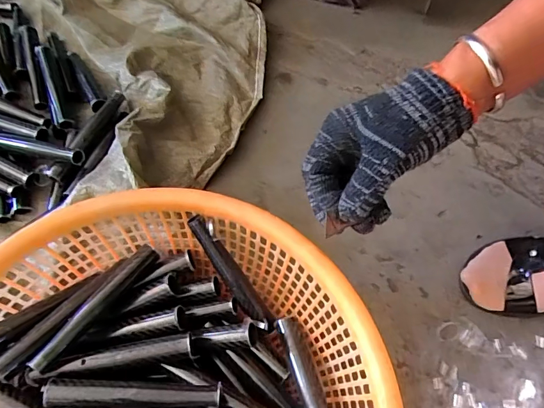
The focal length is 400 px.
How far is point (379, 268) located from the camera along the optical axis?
18.85 inches

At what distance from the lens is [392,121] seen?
27.4 centimetres

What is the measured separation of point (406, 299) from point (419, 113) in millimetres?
265

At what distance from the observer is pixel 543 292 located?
41.3 cm

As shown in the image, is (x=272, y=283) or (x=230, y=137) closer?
(x=272, y=283)

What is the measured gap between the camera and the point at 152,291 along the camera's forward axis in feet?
1.33

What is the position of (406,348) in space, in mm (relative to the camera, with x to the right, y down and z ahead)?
(148, 159, 439)

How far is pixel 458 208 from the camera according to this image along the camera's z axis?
51.4cm

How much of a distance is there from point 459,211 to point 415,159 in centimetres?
27.7

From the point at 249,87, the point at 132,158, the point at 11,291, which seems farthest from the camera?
the point at 249,87

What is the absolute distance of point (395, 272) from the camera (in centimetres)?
47.7

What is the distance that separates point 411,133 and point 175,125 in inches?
13.86

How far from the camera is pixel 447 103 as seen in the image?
0.879 feet

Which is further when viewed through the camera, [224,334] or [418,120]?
[224,334]

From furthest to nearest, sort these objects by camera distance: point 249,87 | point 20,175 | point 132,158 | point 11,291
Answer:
point 249,87 > point 20,175 > point 132,158 > point 11,291

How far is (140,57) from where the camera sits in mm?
567

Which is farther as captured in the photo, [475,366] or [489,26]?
[475,366]

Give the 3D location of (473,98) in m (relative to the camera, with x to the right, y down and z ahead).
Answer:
(0.141, -0.074, 0.279)

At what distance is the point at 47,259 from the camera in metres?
0.39

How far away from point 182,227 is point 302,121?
10.07 inches

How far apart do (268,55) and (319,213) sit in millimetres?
396

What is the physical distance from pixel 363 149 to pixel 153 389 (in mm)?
267

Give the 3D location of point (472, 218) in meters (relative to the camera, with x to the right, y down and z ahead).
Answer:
(0.254, 0.018, 0.506)
